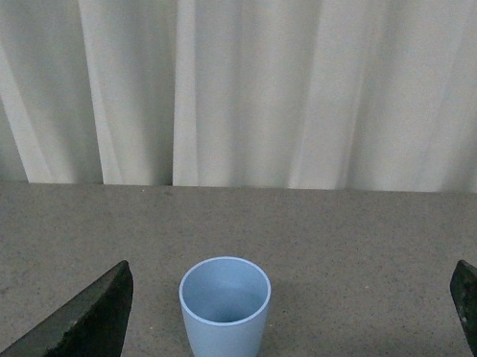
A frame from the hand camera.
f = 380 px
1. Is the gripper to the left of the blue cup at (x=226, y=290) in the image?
No.
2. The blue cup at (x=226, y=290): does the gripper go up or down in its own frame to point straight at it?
down
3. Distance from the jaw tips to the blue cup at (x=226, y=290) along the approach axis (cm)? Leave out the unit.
20.4
